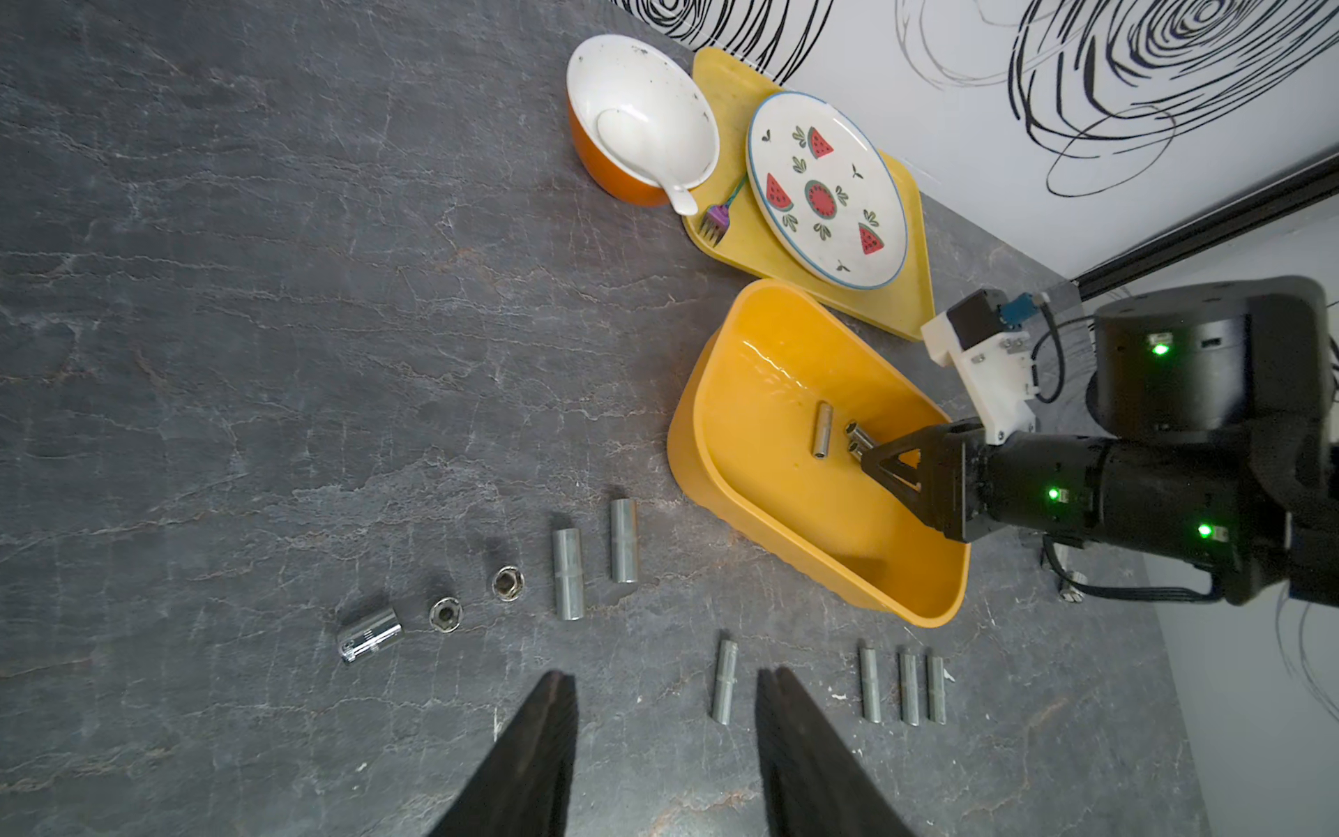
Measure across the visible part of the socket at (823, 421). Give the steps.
True size ≈ 4.8 cm
Opposite edges: (819, 459), (826, 401)
Apparent size = √((826 - 819)² + (459 - 401)²) = 58 px
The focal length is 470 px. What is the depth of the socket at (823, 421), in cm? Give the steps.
Depth = focal length × true size / apparent size = 470 × 4.8 / 58 = 38.9 cm
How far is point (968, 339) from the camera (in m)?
0.307
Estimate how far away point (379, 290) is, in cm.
27.5
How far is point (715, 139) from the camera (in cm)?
35.4
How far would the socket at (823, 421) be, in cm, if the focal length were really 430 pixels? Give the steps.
Depth = focal length × true size / apparent size = 430 × 4.8 / 58 = 35.6 cm
